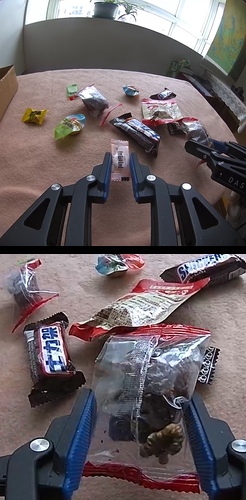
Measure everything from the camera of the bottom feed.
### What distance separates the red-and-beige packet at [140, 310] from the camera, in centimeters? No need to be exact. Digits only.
17

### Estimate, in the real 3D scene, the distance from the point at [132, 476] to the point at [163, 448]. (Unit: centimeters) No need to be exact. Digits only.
2

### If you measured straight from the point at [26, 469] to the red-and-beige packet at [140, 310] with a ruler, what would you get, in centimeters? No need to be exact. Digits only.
13

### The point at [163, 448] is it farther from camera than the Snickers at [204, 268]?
no

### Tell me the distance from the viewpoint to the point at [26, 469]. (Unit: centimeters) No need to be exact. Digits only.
7

